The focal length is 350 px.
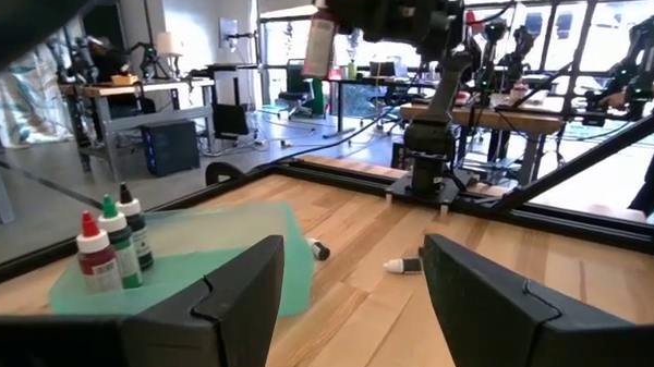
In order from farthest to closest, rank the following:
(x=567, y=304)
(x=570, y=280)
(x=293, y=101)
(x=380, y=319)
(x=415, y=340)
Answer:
(x=293, y=101) > (x=570, y=280) > (x=380, y=319) > (x=415, y=340) > (x=567, y=304)

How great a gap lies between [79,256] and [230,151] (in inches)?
146.05

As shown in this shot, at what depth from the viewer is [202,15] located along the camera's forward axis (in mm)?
4426

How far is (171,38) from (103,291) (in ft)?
11.711

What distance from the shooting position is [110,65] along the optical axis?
314.5 centimetres

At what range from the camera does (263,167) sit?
0.841 m

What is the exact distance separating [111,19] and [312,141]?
2.453 meters

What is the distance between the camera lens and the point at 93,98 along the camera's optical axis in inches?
120.13

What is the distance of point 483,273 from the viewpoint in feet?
0.249

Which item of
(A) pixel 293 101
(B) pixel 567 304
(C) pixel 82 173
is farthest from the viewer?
(A) pixel 293 101

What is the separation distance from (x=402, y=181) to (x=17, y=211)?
3072 millimetres

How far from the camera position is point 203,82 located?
140.10 inches

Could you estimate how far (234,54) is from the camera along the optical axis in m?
4.124

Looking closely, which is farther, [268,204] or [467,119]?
[467,119]

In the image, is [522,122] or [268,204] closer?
[268,204]

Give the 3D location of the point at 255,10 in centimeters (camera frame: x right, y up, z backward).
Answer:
(-103.0, 249.4, -510.1)

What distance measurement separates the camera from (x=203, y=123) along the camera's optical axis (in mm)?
3911

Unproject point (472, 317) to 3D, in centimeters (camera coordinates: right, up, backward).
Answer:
(3.2, -2.9, -7.6)

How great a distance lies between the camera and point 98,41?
3094 millimetres

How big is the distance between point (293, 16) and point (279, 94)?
1109 millimetres

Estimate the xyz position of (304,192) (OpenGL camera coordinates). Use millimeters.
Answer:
(-47, -19, -741)

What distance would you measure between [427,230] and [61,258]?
0.554 metres
